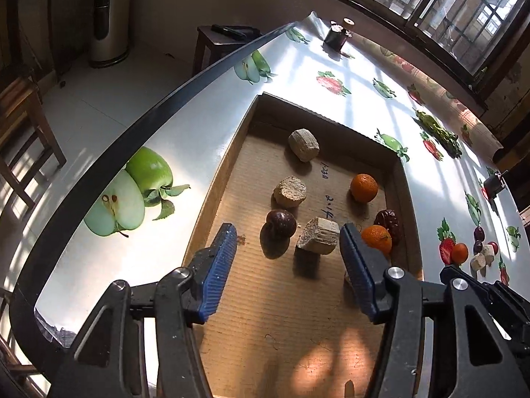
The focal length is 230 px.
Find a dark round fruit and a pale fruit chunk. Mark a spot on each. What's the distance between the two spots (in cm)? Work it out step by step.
Dark round fruit: pixel (281, 223), depth ≈ 18.2 cm
Pale fruit chunk: pixel (319, 236), depth ≈ 17.6 cm
Gap across the image ≈ 3.2 cm
Depth gap = 18.2 − 17.6 = 0.6 cm
Straight-line distance = √(gap across the image² + depth gap²) = √(3.2² + 0.6²) = 3.3 cm
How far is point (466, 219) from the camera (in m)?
0.342
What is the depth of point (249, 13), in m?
1.146
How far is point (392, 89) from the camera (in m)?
0.562
